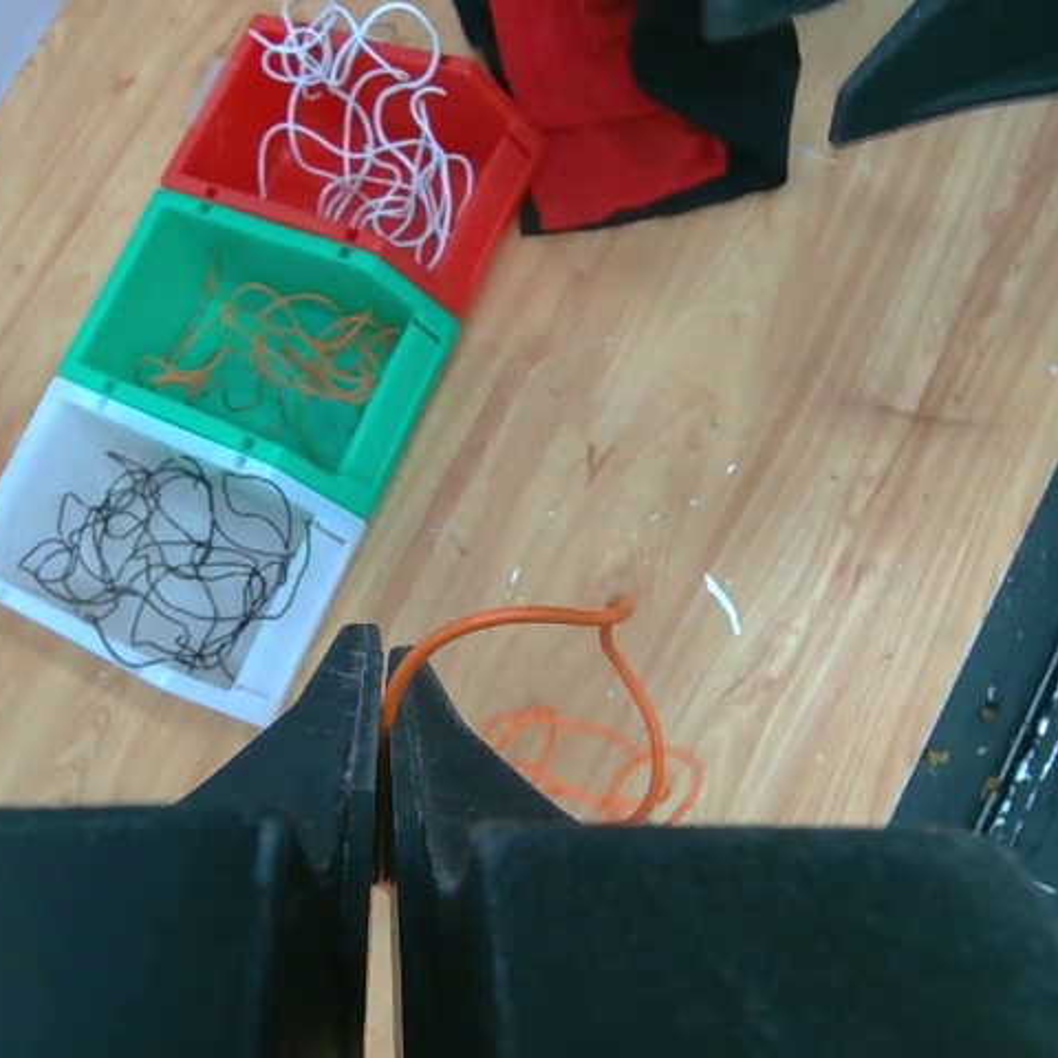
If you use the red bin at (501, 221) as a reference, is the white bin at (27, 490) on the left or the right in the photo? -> Left.
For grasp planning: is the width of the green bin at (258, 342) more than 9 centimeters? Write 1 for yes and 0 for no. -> 1
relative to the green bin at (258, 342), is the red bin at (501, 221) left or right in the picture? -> Right.
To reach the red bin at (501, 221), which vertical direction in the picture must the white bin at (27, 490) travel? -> Up.
